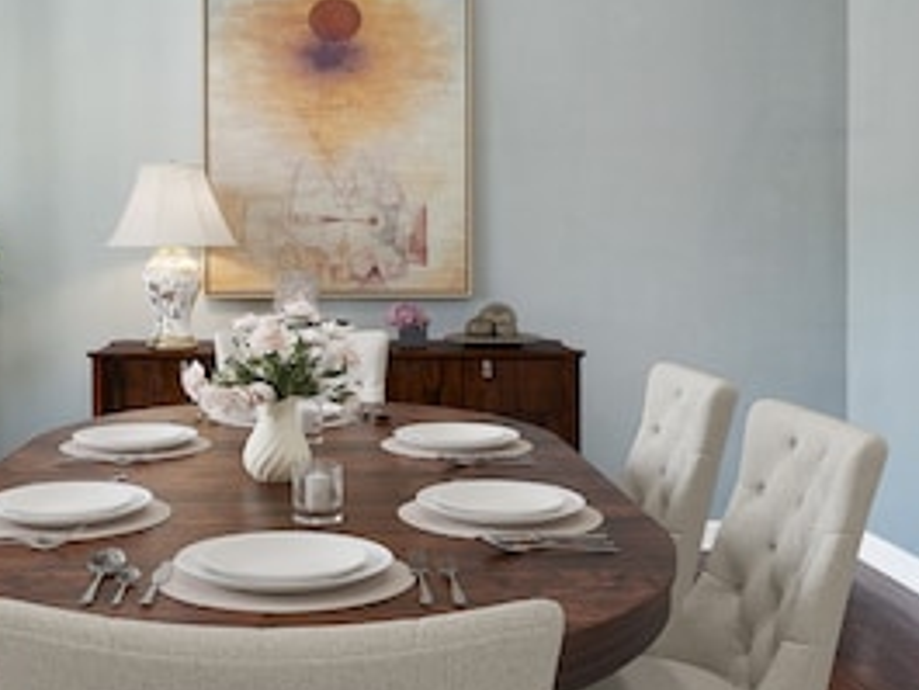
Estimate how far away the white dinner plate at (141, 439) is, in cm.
249.0
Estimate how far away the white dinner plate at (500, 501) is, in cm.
188.7
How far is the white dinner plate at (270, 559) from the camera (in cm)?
155.1
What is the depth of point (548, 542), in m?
1.751
